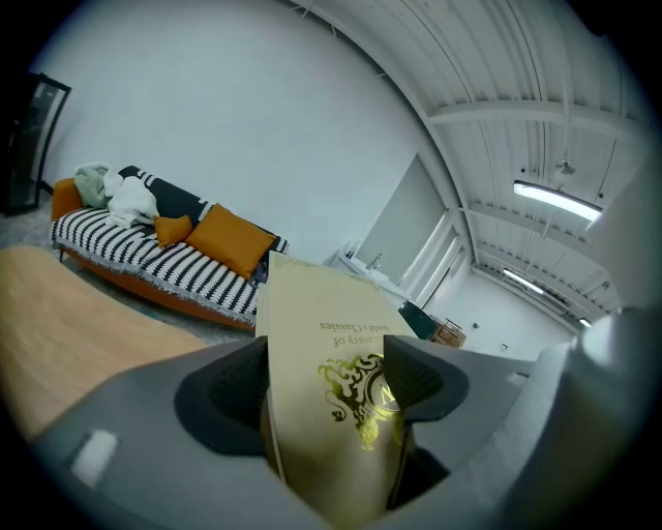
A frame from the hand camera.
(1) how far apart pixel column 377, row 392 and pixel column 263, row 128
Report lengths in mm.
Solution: From pixel column 377, row 392 to pixel column 263, row 128 it is 1508 millimeters.
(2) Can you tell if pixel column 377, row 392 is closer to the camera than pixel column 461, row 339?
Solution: Yes.
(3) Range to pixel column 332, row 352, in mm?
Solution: The photo places pixel column 332, row 352 at a depth of 86 millimeters.
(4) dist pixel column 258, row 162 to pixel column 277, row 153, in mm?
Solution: The direct distance between pixel column 258, row 162 and pixel column 277, row 153 works out to 170 millimeters.
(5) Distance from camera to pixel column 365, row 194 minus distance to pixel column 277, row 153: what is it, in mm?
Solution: Relative to pixel column 277, row 153, pixel column 365, row 194 is further back by 475 millimeters.
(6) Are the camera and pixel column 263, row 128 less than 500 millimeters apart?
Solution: No.
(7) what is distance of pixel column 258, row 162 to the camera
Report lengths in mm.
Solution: The camera sees pixel column 258, row 162 at a depth of 1038 millimeters.
